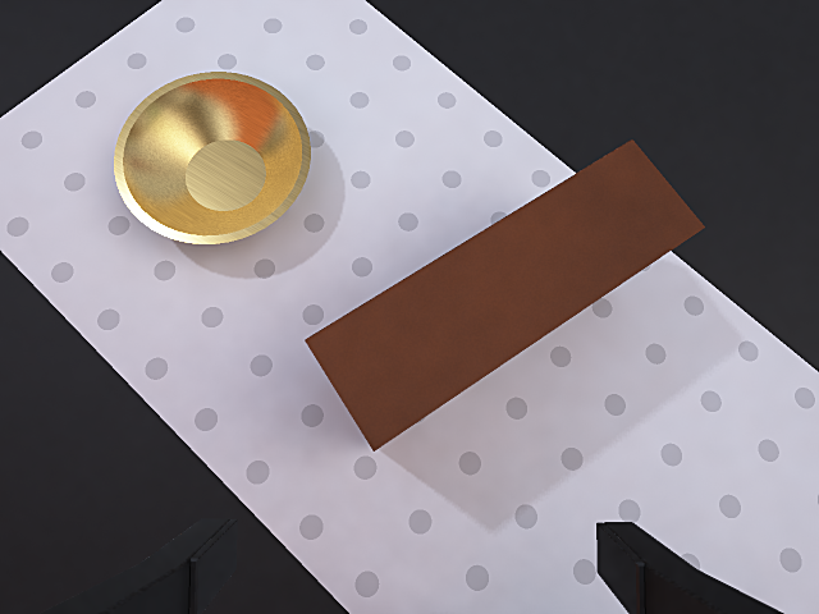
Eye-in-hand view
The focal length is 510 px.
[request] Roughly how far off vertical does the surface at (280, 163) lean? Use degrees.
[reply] about 50°
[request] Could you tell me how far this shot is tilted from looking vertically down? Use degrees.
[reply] about 15°
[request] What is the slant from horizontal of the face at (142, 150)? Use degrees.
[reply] about 45°
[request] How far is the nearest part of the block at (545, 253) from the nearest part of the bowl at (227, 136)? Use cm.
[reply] about 7.3 centimeters
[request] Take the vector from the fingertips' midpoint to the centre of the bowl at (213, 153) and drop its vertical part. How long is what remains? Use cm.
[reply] about 19.7 centimeters
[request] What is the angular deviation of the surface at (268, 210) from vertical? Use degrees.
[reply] about 46°
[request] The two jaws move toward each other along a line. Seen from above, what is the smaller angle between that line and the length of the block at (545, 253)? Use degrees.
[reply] about 34°
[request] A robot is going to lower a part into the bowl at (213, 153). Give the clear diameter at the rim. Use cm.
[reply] about 9.1 centimeters
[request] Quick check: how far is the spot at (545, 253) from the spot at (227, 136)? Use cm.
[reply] about 19.6 centimeters
